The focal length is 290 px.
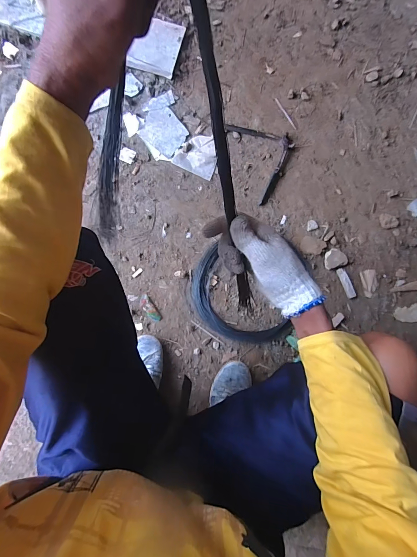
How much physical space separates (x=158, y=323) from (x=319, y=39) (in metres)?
0.994

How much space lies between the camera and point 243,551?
0.292m

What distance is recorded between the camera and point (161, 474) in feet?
1.387

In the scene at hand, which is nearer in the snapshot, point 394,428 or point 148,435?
point 394,428

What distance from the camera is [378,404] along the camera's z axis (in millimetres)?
324

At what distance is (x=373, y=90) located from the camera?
2.913 feet

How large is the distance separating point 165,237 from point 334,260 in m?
0.478

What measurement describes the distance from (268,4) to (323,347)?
3.579 ft

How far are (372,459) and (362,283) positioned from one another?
24.09 inches

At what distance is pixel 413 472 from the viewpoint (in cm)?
29.8

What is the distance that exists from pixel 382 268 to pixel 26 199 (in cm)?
89.2

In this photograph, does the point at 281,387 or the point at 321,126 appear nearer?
the point at 281,387

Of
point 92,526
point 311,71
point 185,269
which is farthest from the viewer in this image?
point 311,71

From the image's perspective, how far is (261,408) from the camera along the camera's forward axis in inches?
17.88

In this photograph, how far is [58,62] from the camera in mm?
194

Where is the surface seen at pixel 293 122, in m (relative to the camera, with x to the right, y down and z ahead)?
(0.256, -0.466, 0.862)

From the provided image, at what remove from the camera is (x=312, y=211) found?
0.851 meters

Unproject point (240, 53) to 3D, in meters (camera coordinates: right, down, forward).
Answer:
(0.098, -0.683, 0.873)

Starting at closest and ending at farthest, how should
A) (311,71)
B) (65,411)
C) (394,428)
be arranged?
(394,428)
(65,411)
(311,71)

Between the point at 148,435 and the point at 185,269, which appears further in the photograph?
the point at 185,269

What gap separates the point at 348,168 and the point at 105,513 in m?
0.958

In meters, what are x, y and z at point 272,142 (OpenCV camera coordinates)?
(0.189, -0.403, 0.851)

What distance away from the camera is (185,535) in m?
0.254
